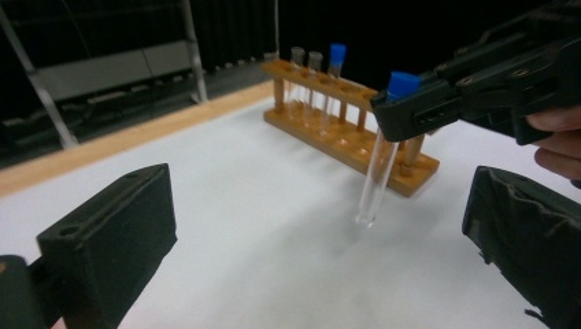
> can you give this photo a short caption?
robot grippers by a test tube rack
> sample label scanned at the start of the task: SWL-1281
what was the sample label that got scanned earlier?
the scanned sample label was SWL-1281.
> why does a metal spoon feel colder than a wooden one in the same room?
metal conducts heat away from your hand faster than wood does.
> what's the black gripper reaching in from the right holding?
a clear tube with a blue cap
> The blue-capped tube @ [335, 65] or the surface at [159, 91]: which one is farther away from the camera?
The surface at [159, 91] is the more distant one.
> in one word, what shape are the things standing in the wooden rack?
cylindrical
